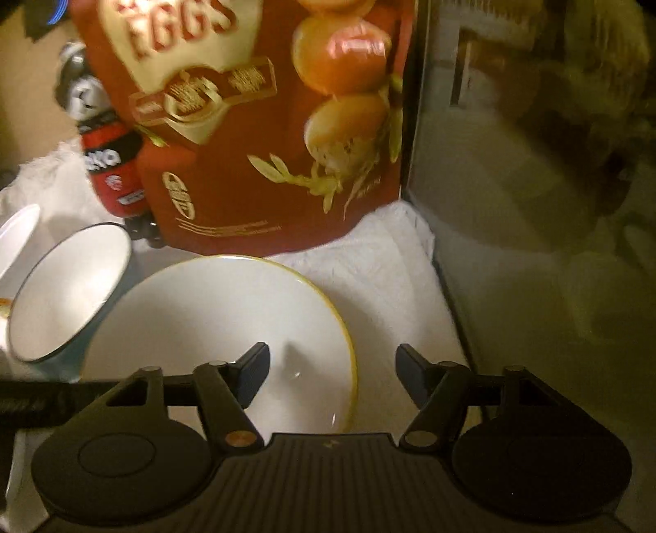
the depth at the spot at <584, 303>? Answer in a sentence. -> The camera is separated from the spot at <584, 303> by 9.0 cm.
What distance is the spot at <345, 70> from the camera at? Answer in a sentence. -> The camera is separated from the spot at <345, 70> by 19.1 cm.
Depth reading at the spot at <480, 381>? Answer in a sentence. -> The spot at <480, 381> lies at roughly 7.8 cm from the camera.
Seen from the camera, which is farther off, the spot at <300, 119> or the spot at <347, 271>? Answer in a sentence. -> Looking at the spot at <300, 119> and the spot at <347, 271>, the one further back is the spot at <347, 271>.
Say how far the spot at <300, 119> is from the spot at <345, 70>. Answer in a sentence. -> The direct distance between the spot at <300, 119> and the spot at <345, 70> works out to 5.2 cm.
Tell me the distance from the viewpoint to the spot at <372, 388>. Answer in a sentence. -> The depth of the spot at <372, 388> is 19.1 cm.
